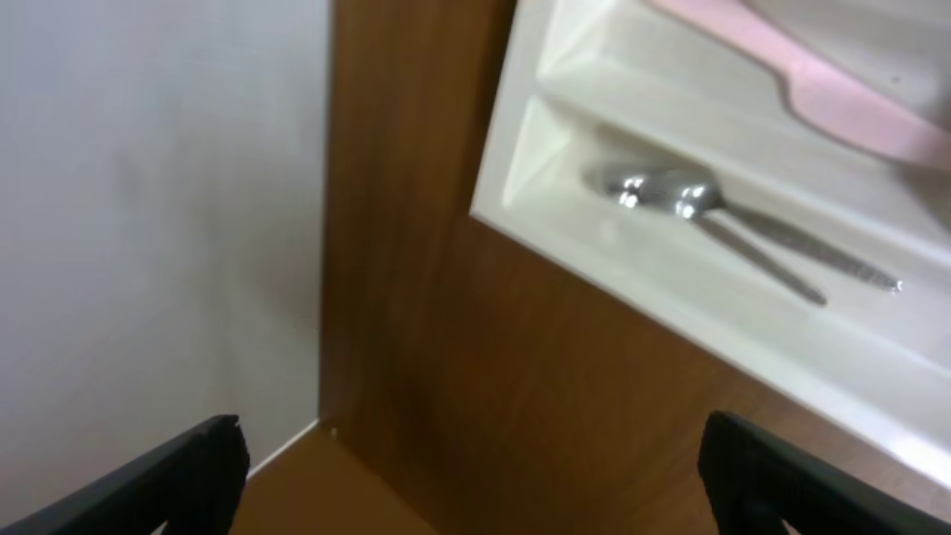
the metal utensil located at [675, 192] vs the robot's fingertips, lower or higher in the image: higher
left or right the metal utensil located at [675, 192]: right
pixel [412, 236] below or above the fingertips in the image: above
